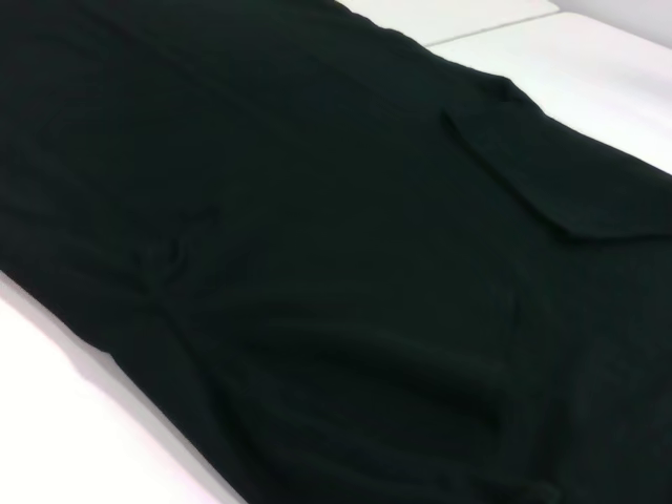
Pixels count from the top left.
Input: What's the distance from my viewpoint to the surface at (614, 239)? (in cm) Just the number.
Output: 41.8
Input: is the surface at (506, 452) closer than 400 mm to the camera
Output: Yes
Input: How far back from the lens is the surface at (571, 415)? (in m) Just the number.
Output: 0.291
